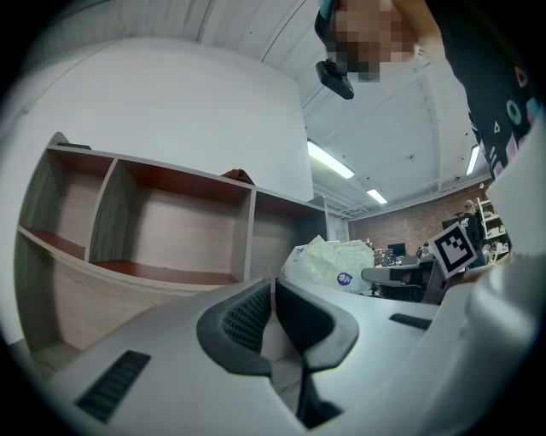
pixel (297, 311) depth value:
75 mm
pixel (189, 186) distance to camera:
280 mm
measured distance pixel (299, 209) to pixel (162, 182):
389 mm
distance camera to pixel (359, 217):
5237 mm
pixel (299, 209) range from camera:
401 mm
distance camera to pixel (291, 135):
674 mm
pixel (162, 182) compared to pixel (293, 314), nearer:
Pixel (293, 314)
